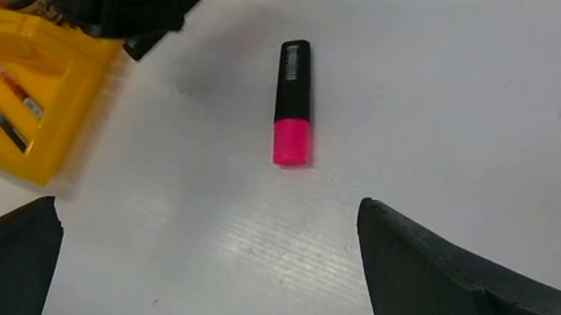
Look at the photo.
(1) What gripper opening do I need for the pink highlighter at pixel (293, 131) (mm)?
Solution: 26 millimeters
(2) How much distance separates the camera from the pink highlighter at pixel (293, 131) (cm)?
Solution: 38.7 centimeters
